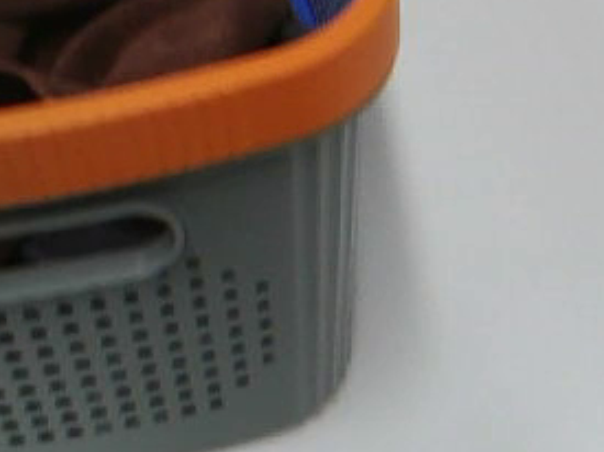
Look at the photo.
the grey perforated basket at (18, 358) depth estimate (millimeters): 354
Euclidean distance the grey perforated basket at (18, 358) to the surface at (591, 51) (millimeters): 357
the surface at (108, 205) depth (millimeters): 295
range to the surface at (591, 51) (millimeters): 575
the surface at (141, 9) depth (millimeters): 427
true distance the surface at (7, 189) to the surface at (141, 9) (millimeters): 168
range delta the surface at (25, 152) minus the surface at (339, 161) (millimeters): -57
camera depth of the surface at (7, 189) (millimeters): 278
